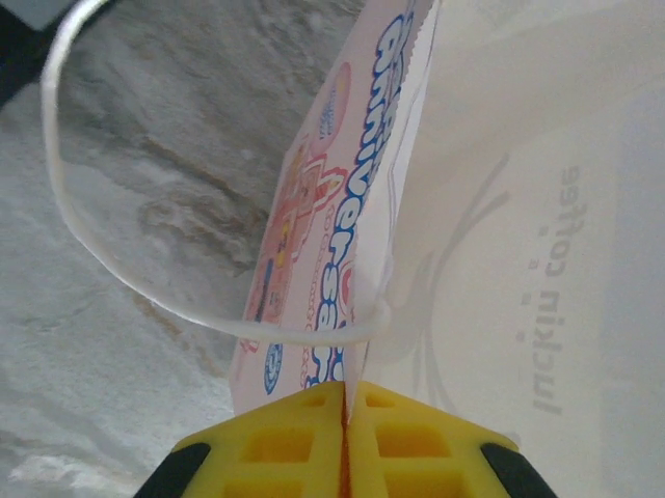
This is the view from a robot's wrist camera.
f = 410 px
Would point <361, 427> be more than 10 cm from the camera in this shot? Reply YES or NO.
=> NO.
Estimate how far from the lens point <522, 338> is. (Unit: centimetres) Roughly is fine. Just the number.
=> 18
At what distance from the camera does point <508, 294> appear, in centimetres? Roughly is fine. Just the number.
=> 19
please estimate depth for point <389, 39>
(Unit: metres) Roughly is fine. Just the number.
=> 0.09
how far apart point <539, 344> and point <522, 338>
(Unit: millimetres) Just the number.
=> 9
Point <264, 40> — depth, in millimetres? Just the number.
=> 409
